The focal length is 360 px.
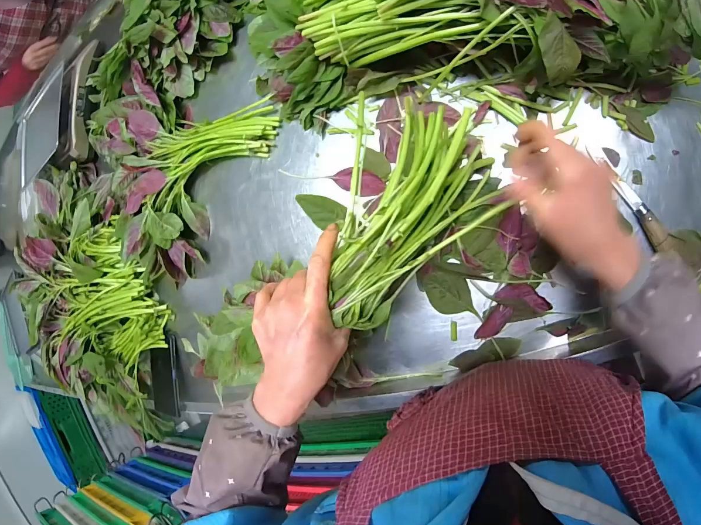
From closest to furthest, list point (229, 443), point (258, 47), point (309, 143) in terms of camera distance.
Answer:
point (229, 443) → point (258, 47) → point (309, 143)

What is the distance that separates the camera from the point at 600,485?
0.14 metres

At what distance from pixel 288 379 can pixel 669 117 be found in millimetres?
533

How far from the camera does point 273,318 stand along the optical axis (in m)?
0.30

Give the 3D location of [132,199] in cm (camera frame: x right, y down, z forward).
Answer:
(-36.5, -10.1, 51.6)

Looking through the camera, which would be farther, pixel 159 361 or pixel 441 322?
pixel 159 361

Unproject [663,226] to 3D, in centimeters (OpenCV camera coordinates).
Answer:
(37.4, -3.8, 30.7)

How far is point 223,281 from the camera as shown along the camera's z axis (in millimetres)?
556

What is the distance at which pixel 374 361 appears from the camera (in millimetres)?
483

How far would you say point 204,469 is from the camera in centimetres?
26.4

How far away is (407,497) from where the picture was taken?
0.674ft

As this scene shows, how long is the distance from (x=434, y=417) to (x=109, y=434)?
183.6 centimetres

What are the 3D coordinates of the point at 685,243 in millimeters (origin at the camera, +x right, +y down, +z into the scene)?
(414, -17, 298)

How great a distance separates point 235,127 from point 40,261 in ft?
1.66

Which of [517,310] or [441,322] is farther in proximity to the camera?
[441,322]

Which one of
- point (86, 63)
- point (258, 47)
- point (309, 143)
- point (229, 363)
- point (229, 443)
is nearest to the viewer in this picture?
point (229, 443)

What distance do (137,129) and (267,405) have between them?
19.98 inches

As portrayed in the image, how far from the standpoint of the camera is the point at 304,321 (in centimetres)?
29.1

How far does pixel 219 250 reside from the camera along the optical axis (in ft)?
1.79

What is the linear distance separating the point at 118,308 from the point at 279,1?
586 millimetres

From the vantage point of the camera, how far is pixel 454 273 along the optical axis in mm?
423

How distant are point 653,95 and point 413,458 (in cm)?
49.0

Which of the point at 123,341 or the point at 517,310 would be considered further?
the point at 123,341
